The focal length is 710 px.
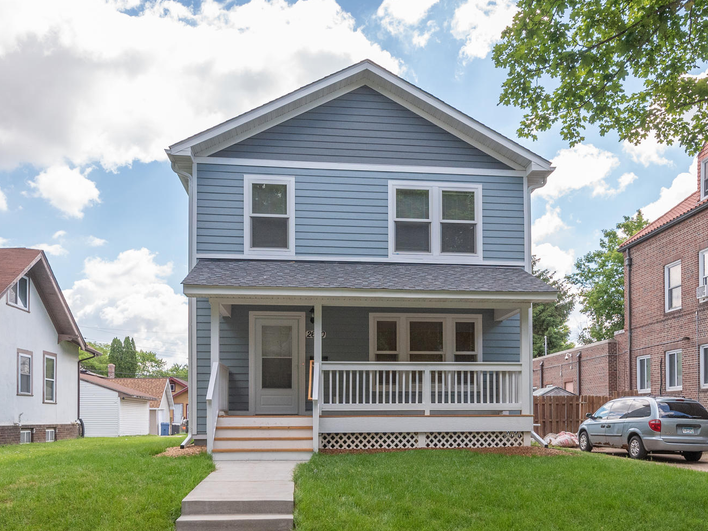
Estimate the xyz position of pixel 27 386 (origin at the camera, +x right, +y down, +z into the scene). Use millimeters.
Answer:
(-9424, 3504, 20571)

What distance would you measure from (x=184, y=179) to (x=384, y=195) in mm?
4153

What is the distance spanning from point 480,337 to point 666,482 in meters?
5.70

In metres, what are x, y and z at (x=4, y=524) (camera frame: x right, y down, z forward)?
(-3.56, 2.63, 7.24)

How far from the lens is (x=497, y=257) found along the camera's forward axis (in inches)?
564

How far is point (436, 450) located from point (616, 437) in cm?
537

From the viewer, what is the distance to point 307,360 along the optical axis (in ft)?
45.5

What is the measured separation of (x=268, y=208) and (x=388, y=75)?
3.58m

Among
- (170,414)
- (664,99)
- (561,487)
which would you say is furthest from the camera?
(170,414)

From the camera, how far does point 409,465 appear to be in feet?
32.5

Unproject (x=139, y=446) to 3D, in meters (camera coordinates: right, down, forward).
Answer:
(-4.35, 3.66, 14.39)

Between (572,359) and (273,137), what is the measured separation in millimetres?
20029

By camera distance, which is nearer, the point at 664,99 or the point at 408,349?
the point at 664,99

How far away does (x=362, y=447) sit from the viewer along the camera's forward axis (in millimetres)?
12258

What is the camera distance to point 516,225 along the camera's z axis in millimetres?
14432

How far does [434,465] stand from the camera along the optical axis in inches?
395

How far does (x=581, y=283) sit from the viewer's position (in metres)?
41.4

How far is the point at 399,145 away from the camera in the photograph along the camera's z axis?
14394 mm

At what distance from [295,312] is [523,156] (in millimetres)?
5539

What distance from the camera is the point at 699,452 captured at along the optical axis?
14118 millimetres

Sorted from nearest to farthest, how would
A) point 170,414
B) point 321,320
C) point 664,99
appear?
point 664,99 → point 321,320 → point 170,414

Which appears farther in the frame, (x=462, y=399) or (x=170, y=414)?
(x=170, y=414)

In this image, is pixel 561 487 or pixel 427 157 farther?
pixel 427 157
